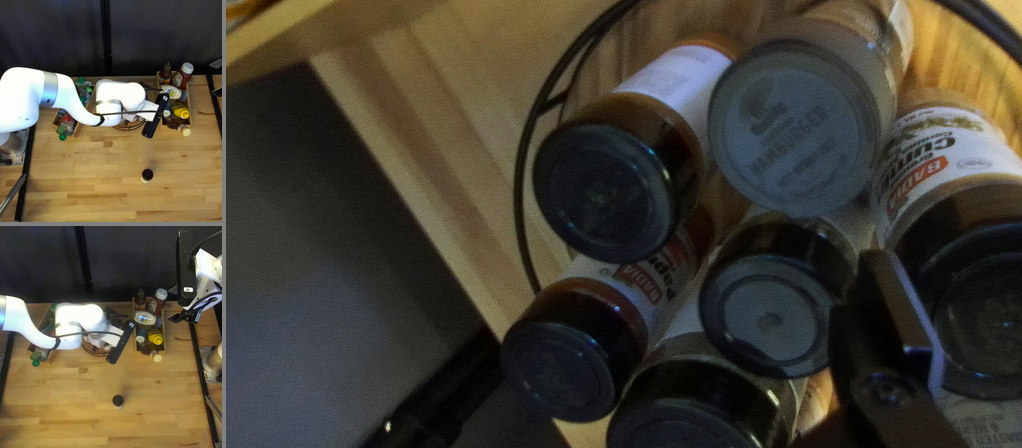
Operator: Where along the depth axis is the smaller dark cap at column 773, row 312, counting from the camera? Measure in inches. Use a full sentence.
Robot: Looking through the camera, the smaller dark cap at column 773, row 312 is about 7.8 in away.
Operator: Looking at this photo, would you say the black-capped jar at column 1007, row 291 is nearer to the camera than the grey-capped jar at column 797, row 120? Answer yes or no.
Robot: Yes.
Operator: What depth would a depth sensor at the camera report for the spot at column 329, row 349? Measure in inches. Use a full sentence.
Robot: The range from the camera to the spot at column 329, row 349 is 21.8 in.
Operator: What depth would a depth sensor at the camera report for the spot at column 339, row 262? Measure in inches. Use a full sentence.
Robot: Seen from the camera, the spot at column 339, row 262 lies at a depth of 22.7 in.
Operator: By how much does the camera's distance to the spot at column 690, row 39 exceed its distance to the spot at column 801, row 359? Measure in inches. Use a full sentence.
Robot: The spot at column 690, row 39 is more remote from the camera than the spot at column 801, row 359 by 2.2 in.
Operator: The spot at column 488, row 265 closer than 8 in to the lens? Answer yes or no.
Robot: No.
